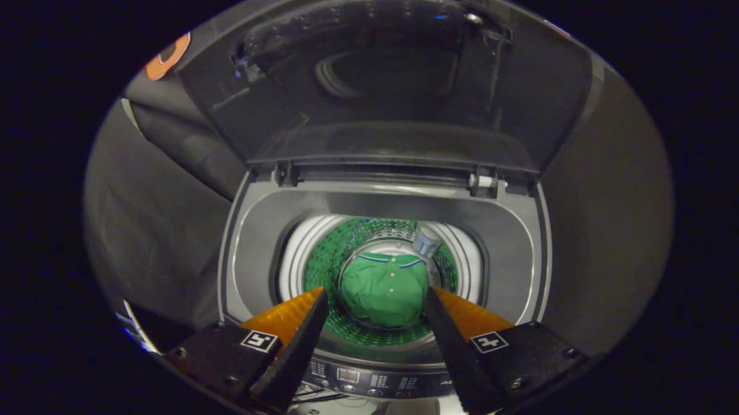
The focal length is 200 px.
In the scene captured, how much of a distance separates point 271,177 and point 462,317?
237 millimetres

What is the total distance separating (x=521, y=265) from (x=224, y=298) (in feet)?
1.07

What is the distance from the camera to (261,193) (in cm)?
20.8

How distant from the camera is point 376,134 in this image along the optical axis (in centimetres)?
16.3

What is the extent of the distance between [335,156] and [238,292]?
0.20m

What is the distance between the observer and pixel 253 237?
206 millimetres

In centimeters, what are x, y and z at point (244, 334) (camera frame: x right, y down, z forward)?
(-6.3, 7.0, 6.3)

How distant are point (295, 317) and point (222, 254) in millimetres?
153

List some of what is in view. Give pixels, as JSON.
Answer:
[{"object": "drum", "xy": [326, 260]}, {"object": "raised lid", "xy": [382, 80]}, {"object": "washer", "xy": [382, 198]}]

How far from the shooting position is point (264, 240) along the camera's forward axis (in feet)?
0.71

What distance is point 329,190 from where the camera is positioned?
0.19 metres

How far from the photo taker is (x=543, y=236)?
137mm

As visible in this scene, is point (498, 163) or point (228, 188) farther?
point (228, 188)

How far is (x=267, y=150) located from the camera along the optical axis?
194 millimetres

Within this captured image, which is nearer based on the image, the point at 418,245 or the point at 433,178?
the point at 433,178

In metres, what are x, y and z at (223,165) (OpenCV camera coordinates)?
(-0.643, -0.212, 0.681)

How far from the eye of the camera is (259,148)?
192mm

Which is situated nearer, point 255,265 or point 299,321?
point 299,321
